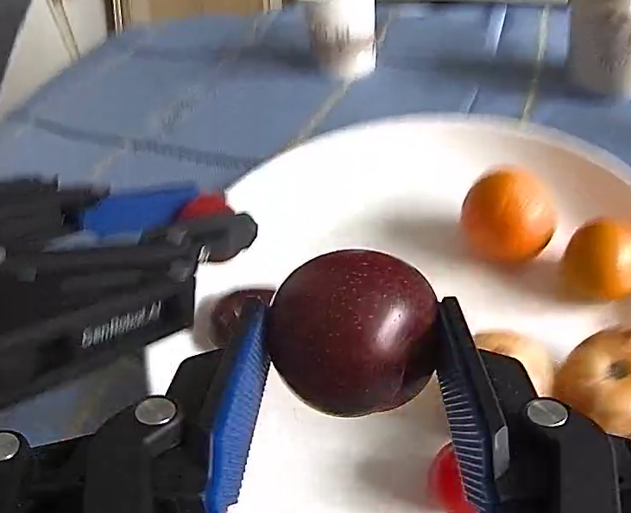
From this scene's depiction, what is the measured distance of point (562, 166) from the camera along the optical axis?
0.892 feet

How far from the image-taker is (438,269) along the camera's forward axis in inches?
10.63

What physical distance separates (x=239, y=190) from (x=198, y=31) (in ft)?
1.28

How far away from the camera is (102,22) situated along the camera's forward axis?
1.47m

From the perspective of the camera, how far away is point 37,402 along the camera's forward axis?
26.4 cm

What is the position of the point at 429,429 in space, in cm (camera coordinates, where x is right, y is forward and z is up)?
(4.6, 21.1, -7.3)

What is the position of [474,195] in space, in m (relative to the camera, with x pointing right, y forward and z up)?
(0.076, 0.247, 0.028)

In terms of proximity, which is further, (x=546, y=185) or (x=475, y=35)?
(x=475, y=35)

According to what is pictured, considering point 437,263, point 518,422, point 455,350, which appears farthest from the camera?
point 437,263

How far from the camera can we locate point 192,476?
2.79 inches

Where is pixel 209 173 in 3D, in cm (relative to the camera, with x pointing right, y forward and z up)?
(-7.9, 38.5, 6.0)

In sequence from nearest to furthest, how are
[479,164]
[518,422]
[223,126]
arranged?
[518,422], [479,164], [223,126]

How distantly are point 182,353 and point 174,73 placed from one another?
1.245 ft

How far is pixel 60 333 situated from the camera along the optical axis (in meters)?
0.12

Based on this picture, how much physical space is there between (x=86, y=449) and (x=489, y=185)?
0.21 metres

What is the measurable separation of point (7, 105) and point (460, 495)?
59.45 inches

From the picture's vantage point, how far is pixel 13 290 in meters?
0.12

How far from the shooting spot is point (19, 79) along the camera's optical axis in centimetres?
127.9

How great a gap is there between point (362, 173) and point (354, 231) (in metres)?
0.04

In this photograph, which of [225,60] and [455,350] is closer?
[455,350]

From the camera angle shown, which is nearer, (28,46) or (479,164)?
(479,164)

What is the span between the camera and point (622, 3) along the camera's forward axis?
29.4cm

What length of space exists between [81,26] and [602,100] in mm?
1531
